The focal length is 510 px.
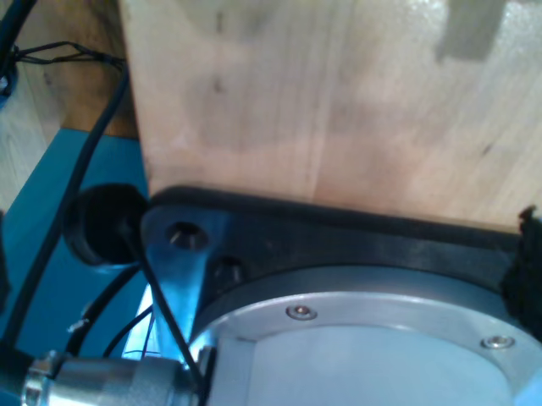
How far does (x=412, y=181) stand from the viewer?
0.404 feet

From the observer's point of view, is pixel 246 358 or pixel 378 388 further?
pixel 246 358

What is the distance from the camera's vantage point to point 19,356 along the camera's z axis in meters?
0.163

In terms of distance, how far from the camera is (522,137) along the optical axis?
0.110 meters

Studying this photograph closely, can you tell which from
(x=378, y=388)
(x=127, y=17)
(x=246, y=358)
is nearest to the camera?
(x=127, y=17)

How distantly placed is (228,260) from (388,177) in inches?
2.04

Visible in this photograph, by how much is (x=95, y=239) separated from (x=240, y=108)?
2.36 inches

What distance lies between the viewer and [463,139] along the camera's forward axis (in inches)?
4.43

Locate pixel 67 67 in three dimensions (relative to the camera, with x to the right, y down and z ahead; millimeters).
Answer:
(-422, -291, 1088)

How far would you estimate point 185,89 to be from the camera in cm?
11.1

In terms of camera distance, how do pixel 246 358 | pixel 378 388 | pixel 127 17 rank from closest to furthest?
1. pixel 127 17
2. pixel 378 388
3. pixel 246 358

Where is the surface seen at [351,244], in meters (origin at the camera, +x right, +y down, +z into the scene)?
(0.021, 0.010, 0.134)

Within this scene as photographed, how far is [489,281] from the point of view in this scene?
5.39 inches

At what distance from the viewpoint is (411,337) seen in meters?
0.137

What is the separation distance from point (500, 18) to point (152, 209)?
0.295 ft

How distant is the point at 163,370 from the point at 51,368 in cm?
3.3

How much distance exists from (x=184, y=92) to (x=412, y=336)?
86 mm

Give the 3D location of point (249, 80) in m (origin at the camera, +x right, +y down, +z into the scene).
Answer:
(-0.004, -0.026, 0.108)

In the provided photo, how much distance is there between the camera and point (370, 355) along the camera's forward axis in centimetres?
13.2

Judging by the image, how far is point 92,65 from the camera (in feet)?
3.522

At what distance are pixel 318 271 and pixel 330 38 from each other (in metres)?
0.061

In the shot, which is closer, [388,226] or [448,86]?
[448,86]
